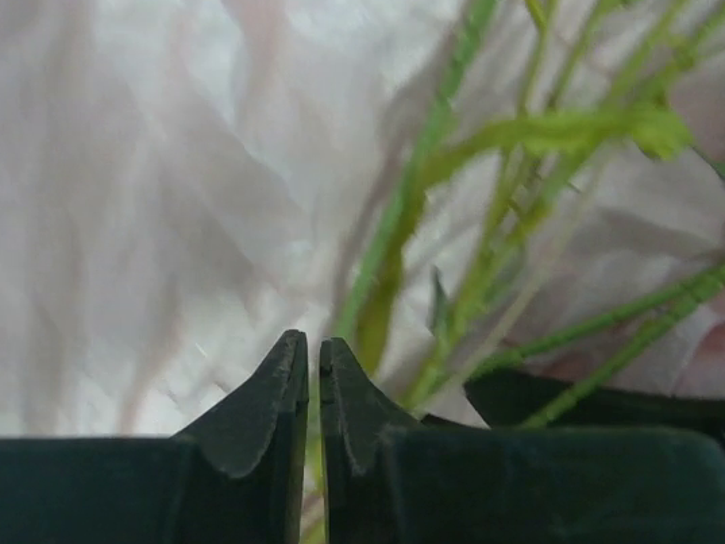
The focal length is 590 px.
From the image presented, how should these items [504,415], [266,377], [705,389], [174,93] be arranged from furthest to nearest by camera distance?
[705,389] → [504,415] → [174,93] → [266,377]

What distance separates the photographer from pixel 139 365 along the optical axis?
0.152 metres

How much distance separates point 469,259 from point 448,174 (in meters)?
0.029

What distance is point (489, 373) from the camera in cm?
20.6

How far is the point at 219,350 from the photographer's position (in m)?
0.160

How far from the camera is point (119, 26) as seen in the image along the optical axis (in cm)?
12.3

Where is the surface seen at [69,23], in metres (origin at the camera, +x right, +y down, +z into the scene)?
(-0.062, -0.053, 0.119)

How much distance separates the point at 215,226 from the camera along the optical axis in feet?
0.484

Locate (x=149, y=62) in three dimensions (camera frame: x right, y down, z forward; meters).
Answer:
(-0.048, -0.047, 0.127)

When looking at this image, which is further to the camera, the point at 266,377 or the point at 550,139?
the point at 550,139

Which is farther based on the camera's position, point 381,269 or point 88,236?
point 381,269

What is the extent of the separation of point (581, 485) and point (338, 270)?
13.4cm

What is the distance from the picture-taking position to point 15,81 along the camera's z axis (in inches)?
4.67

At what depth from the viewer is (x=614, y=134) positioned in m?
0.189

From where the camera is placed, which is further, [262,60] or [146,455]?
[262,60]

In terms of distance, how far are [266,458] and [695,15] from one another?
0.189 metres

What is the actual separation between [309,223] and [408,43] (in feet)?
0.173

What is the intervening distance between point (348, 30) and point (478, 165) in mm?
55

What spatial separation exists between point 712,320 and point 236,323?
181 mm

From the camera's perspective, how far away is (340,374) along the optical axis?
10.7 centimetres

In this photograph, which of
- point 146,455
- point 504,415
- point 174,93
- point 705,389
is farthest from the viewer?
point 705,389

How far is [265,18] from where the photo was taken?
0.136 meters

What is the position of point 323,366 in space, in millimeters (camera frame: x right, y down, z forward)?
(-8, 18, 113)
